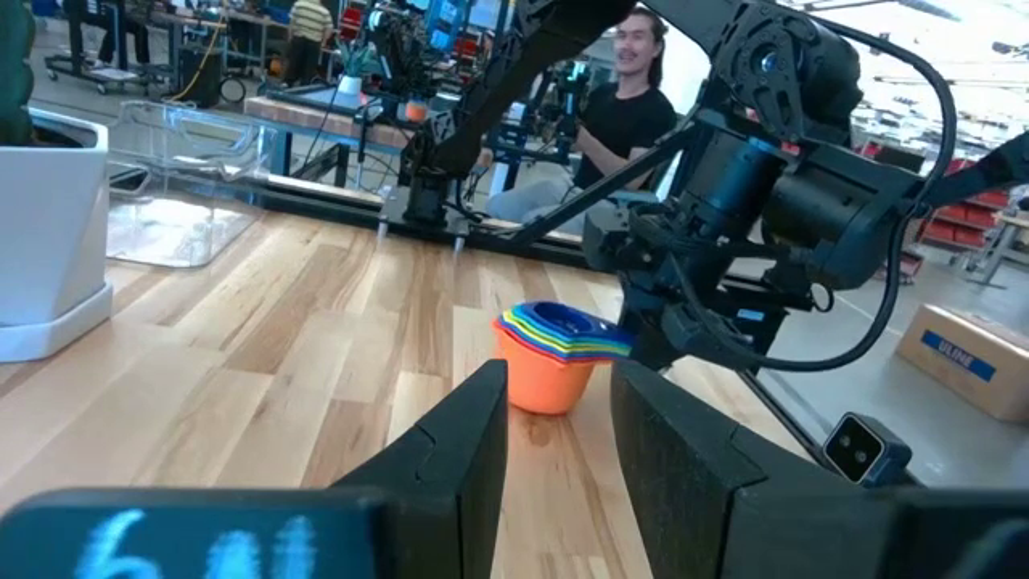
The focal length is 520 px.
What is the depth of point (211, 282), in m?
0.485
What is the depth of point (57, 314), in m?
0.341
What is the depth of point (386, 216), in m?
0.722
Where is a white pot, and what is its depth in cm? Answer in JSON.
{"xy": [55, 290], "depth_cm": 33.2}
